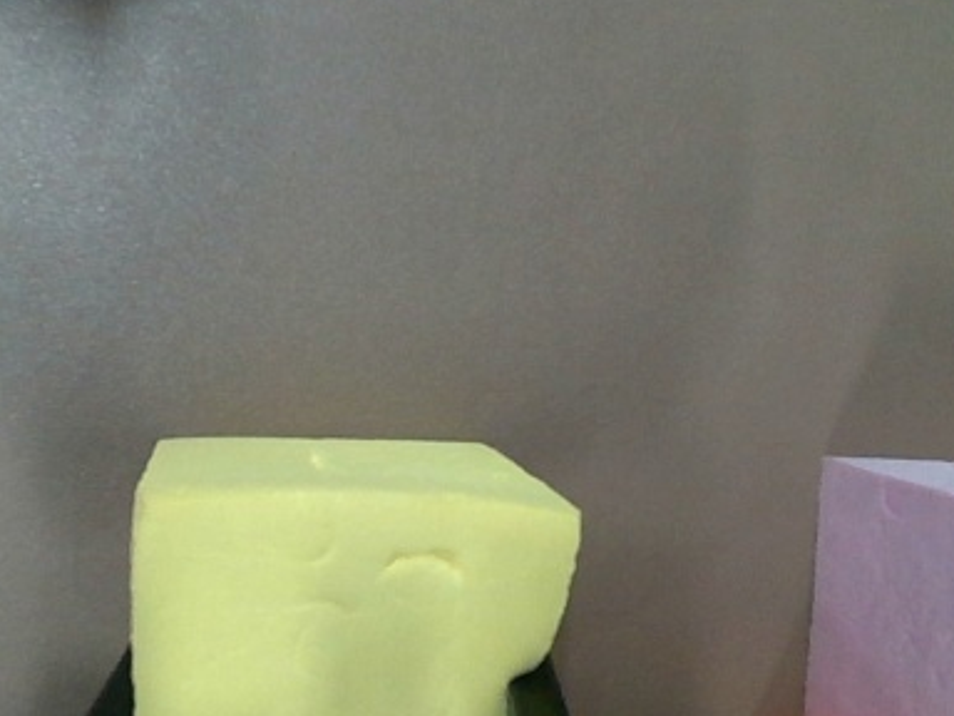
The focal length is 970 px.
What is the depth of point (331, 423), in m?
0.19
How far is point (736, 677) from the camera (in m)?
0.20
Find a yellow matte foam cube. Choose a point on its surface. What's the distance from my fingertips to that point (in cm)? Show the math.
Where the fingertips would meet: pixel (337, 677), depth ~ 16.4 cm
Yellow matte foam cube: pixel (341, 597), depth ~ 12.9 cm
Ahead = object depth - fingertip depth = 12.9 - 16.4 = -3.5 cm
Right of the fingertips ~ 0.3 cm
Down from the fingertips ~ -2.3 cm
Total distance = sqrt(ahead**2 + right**2 + down**2) = sqrt((-3.5)**2 + 0.3**2 + (-2.3)**2) = 4.2 cm
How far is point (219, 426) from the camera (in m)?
0.18
